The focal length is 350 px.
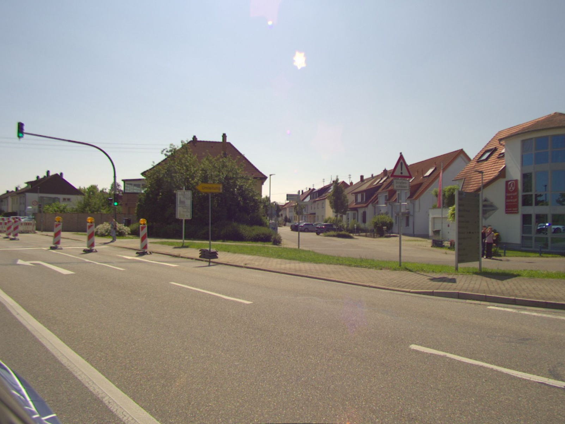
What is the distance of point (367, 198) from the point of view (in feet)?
173

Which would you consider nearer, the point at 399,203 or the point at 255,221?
the point at 255,221

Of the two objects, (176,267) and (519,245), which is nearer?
(176,267)

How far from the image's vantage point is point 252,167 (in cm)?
4404

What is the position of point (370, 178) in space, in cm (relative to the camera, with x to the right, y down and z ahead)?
(1594, -577, 6261)

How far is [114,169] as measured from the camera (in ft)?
79.7

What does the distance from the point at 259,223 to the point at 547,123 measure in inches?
916

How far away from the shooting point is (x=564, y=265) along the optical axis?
1673 cm

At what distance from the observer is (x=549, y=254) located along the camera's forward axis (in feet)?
72.1

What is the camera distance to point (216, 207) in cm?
3061

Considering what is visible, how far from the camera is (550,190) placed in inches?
891

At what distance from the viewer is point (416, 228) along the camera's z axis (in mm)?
38926

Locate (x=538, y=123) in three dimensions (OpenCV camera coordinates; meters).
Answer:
(19.11, -6.42, 25.36)

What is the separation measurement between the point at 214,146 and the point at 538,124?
35.4 meters

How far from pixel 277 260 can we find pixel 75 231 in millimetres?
34663

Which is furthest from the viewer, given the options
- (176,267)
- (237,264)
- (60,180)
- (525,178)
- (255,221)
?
(60,180)

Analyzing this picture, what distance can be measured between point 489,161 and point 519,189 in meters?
5.01

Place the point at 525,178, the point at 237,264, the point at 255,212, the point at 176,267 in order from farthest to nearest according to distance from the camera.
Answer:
the point at 255,212 > the point at 525,178 > the point at 237,264 > the point at 176,267

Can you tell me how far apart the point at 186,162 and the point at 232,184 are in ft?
16.8

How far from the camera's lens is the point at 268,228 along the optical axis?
106ft

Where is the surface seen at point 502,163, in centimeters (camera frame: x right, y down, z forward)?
(1724, -370, 2677)

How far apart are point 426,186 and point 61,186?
2888 inches

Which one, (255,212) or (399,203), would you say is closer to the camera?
(255,212)
